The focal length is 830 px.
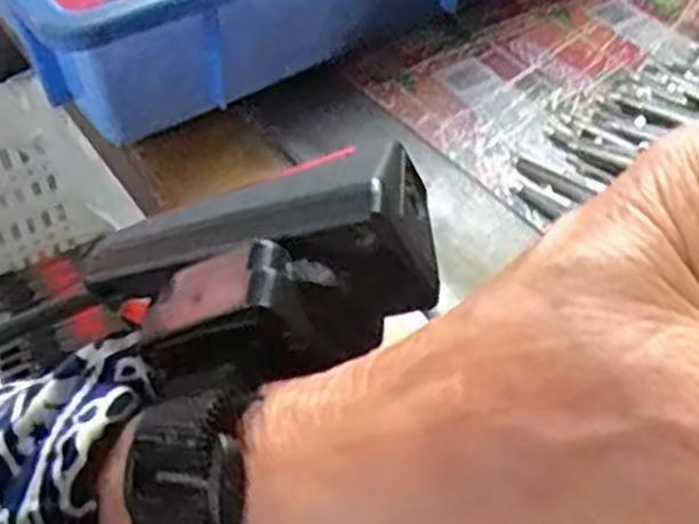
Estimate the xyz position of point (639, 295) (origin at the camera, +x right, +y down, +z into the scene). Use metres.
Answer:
(0.040, 0.004, 0.115)

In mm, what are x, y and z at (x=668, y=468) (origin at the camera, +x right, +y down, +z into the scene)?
(39, 25, 103)

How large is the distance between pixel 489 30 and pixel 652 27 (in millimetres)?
96

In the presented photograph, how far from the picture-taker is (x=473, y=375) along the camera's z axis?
117 mm

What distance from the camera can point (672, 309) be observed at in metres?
0.113

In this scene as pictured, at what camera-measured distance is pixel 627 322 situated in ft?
0.370

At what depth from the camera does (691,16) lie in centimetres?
47.4

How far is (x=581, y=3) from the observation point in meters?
0.484

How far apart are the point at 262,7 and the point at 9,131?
346 mm

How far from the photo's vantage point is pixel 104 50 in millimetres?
343

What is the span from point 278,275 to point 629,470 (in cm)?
7.1

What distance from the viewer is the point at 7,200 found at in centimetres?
69.6

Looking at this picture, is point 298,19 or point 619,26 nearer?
point 298,19

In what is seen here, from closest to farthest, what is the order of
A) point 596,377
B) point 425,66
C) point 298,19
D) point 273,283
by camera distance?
point 596,377 → point 273,283 → point 298,19 → point 425,66

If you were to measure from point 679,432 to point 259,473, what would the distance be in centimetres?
6.5

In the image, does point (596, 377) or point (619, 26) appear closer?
point (596, 377)

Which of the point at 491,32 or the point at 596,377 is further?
the point at 491,32

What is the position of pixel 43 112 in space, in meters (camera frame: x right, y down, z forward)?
(-0.232, -0.114, 0.635)

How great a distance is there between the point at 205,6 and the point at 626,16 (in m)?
0.259

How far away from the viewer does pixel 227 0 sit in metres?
0.356

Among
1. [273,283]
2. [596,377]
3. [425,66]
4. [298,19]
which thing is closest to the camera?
[596,377]

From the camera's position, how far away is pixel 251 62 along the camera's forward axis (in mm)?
409

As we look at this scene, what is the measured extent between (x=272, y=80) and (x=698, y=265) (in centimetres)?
33.7
